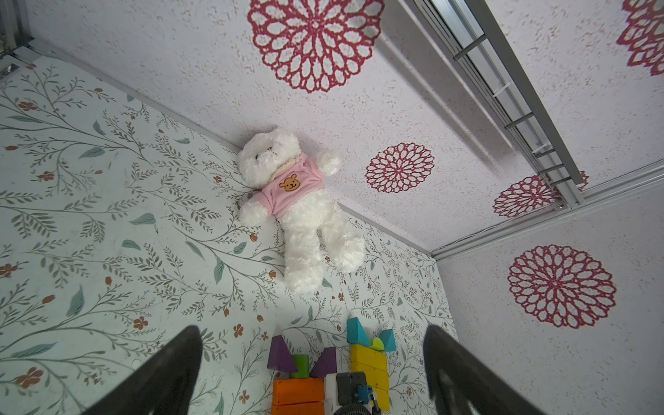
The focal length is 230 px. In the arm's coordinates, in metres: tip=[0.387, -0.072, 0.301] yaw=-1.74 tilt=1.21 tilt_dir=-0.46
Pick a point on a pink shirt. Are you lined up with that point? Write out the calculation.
Pink shirt: at (298, 180)
Spot straight below the gripper: (172, 372)
Error right in the picture ~ 0.106 m
Error up in the picture ~ 0.287 m
Picture right, in the arm's axes = (cos(yaw), sin(yaw)) = (cos(-1.74), sin(-1.74)) = (-0.168, -0.986)
Picture up, in the arm's axes = (-sin(yaw), cos(yaw)) = (0.986, -0.168)
Move = error right * picture right + error up * picture up = 0.106 * (-0.168, -0.986) + 0.287 * (0.986, -0.168) = (0.265, -0.153) m
Target = tip + move = (0.387, -0.072) + (0.265, -0.153) = (0.652, -0.225) m
Length of the move = sqrt(0.265**2 + (-0.153)**2) = 0.306 m
Lined up (within 0.02 m)? 0.306 >= 0.02, so no
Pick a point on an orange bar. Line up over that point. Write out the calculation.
Orange bar: at (291, 391)
Spot straight below the gripper: (172, 372)
Error right in the picture ~ 0.166 m
Error up in the picture ~ -0.017 m
Picture right, in the arm's axes = (cos(yaw), sin(yaw)) = (cos(-1.74), sin(-1.74)) = (-0.168, -0.986)
Picture up, in the arm's axes = (-sin(yaw), cos(yaw)) = (0.986, -0.168)
Move = error right * picture right + error up * picture up = 0.166 * (-0.168, -0.986) + (-0.017) * (0.986, -0.168) = (-0.045, -0.161) m
Target = tip + move = (0.387, -0.072) + (-0.045, -0.161) = (0.342, -0.233) m
Length of the move = sqrt((-0.045)**2 + (-0.161)**2) = 0.167 m
Lined up before the move (within 0.02 m)? 0.167 >= 0.02, so no
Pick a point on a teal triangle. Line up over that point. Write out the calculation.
Teal triangle: at (358, 338)
Spot straight below the gripper: (172, 372)
Error right in the picture ~ 0.300 m
Error up in the picture ~ 0.059 m
Picture right, in the arm's axes = (cos(yaw), sin(yaw)) = (cos(-1.74), sin(-1.74)) = (-0.168, -0.986)
Picture up, in the arm's axes = (-sin(yaw), cos(yaw)) = (0.986, -0.168)
Move = error right * picture right + error up * picture up = 0.300 * (-0.168, -0.986) + 0.059 * (0.986, -0.168) = (0.008, -0.306) m
Target = tip + move = (0.387, -0.072) + (0.008, -0.306) = (0.395, -0.378) m
Length of the move = sqrt(0.008**2 + (-0.306)**2) = 0.306 m
Lined up before the move (within 0.02 m)? 0.306 >= 0.02, so no
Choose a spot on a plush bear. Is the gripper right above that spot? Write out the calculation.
Plush bear: at (277, 169)
Spot straight below the gripper: (172, 372)
Error right in the picture ~ 0.066 m
Error up in the picture ~ 0.300 m
Picture right, in the arm's axes = (cos(yaw), sin(yaw)) = (cos(-1.74), sin(-1.74)) = (-0.168, -0.986)
Picture up, in the arm's axes = (-sin(yaw), cos(yaw)) = (0.986, -0.168)
Move = error right * picture right + error up * picture up = 0.066 * (-0.168, -0.986) + 0.300 * (0.986, -0.168) = (0.285, -0.115) m
Target = tip + move = (0.387, -0.072) + (0.285, -0.115) = (0.672, -0.187) m
Length of the move = sqrt(0.285**2 + (-0.115)**2) = 0.307 m
Lined up (within 0.02 m)? 0.307 >= 0.02, so no
